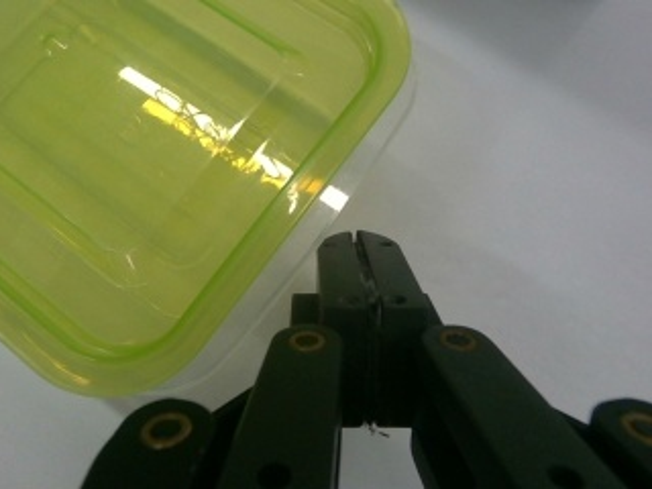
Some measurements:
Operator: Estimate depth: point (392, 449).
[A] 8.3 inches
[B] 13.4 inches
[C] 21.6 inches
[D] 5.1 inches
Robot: [D]
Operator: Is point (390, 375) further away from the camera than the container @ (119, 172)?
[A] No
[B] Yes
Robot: [A]
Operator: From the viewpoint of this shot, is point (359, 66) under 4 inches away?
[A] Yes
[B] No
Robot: [B]
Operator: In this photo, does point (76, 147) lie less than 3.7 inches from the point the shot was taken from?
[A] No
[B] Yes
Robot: [A]
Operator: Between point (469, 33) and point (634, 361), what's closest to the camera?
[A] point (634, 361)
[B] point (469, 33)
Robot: [A]
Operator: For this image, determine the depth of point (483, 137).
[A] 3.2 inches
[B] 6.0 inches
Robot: [B]
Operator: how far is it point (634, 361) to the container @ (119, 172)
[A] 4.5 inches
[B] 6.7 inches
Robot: [B]
